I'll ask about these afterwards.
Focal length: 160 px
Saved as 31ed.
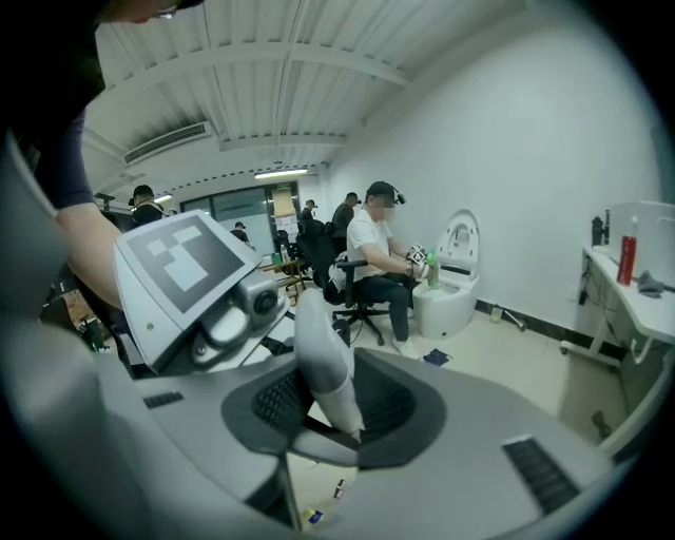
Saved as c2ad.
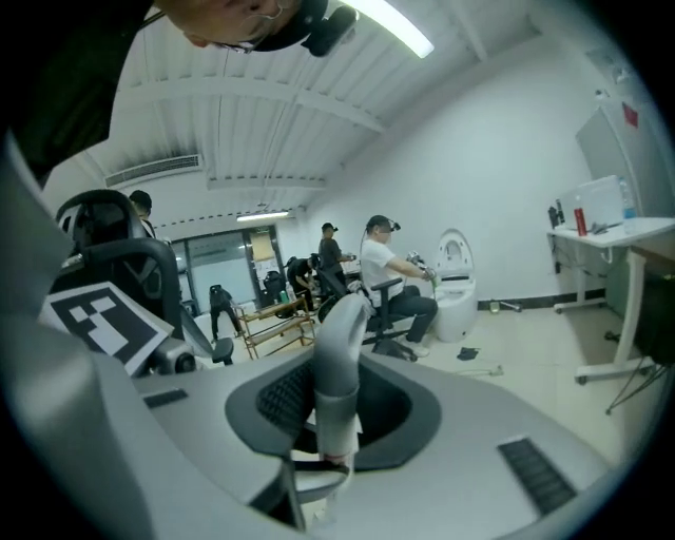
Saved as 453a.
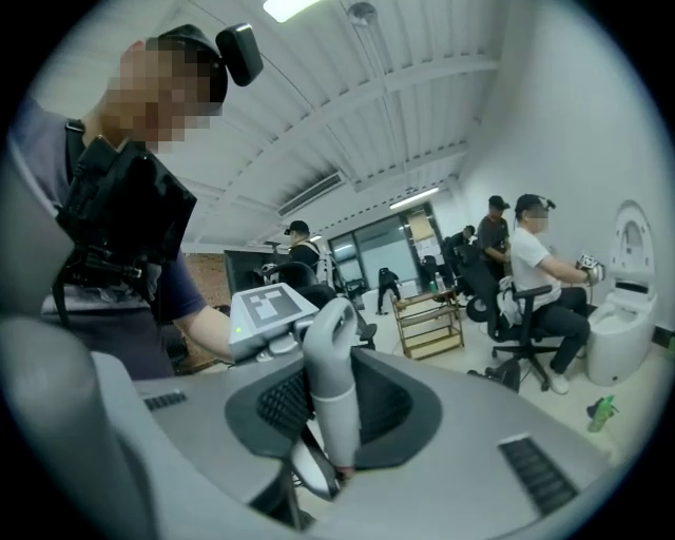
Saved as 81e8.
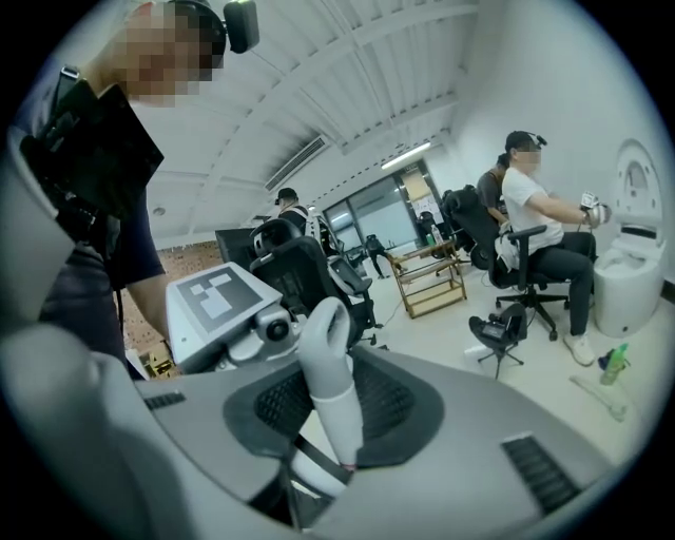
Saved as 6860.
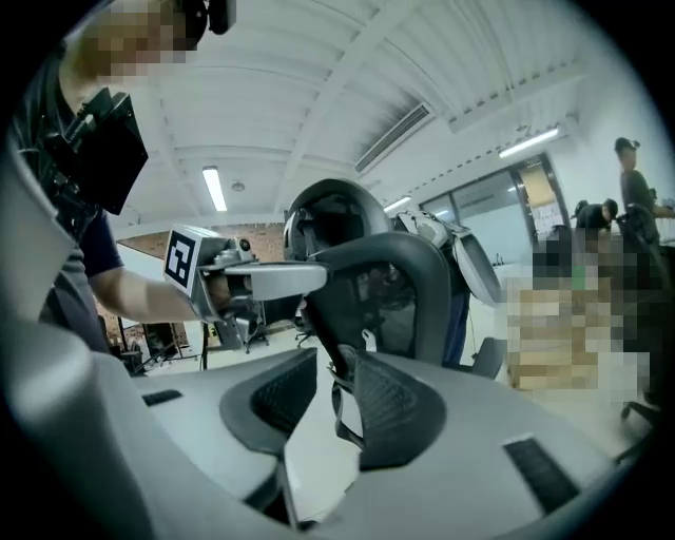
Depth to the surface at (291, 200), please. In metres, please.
3.568
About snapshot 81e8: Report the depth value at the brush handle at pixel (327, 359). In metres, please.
0.069
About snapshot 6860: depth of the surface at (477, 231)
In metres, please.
3.101
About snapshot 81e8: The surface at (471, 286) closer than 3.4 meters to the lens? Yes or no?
yes
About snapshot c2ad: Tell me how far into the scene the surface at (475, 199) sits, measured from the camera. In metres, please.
1.318
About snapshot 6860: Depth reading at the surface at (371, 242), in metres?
0.223
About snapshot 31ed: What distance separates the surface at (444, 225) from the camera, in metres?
1.530
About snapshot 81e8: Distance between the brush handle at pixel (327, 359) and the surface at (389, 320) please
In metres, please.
2.008
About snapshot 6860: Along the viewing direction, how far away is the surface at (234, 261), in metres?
0.163
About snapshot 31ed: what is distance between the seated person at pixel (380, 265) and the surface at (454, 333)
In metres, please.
0.930
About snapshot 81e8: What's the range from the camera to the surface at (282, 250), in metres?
0.752
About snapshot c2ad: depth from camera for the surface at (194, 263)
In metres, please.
3.290
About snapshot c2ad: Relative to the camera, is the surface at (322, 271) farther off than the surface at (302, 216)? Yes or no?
no
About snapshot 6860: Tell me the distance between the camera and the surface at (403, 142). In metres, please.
1.733
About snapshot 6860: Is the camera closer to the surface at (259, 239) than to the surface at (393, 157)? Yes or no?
no
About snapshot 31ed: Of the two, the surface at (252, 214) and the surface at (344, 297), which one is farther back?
surface at (252, 214)
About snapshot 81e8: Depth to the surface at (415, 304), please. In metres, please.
1.701
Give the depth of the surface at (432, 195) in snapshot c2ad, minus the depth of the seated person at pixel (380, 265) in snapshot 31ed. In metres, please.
0.748
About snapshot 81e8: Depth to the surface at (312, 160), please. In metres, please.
2.371
